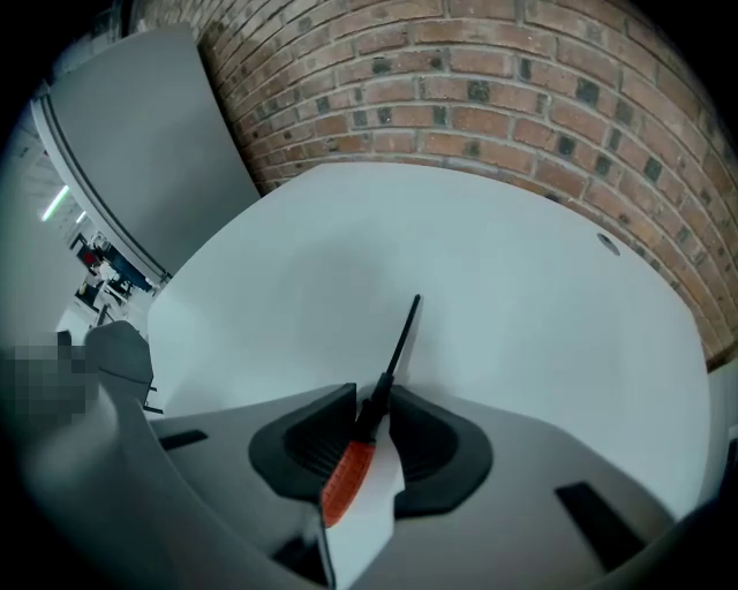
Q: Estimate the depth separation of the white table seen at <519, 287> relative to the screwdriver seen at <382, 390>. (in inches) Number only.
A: 1.3
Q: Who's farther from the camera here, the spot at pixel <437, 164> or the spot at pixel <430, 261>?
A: spot at pixel <437, 164>
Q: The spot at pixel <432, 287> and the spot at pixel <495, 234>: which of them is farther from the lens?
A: spot at pixel <495, 234>
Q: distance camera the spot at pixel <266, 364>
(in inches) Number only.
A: 5.3
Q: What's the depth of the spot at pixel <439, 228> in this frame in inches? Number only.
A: 8.0
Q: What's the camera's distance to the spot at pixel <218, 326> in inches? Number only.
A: 6.5
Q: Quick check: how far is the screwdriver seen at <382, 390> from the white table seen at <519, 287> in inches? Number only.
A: 6.4
